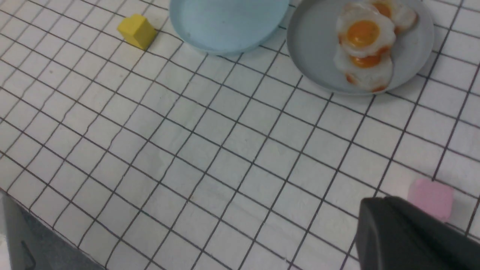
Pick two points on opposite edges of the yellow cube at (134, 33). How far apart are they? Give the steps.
True span ≈ 4.7 cm
Edges: (127, 41), (148, 21)
Span in the image = √((148 − 127)² + (41 − 21)²) = 29 px
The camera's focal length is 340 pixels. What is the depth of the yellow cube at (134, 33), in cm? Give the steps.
Depth = focal length × true span ÷ span in the image = 340 × 4.7 ÷ 29 = 55.1 cm
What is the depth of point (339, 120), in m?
0.433
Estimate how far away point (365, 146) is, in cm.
41.5
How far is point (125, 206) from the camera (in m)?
0.444
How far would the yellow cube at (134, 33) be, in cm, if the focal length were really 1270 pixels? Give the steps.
Depth = focal length × true span ÷ span in the image = 1270 × 4.7 ÷ 29 = 205.8 cm
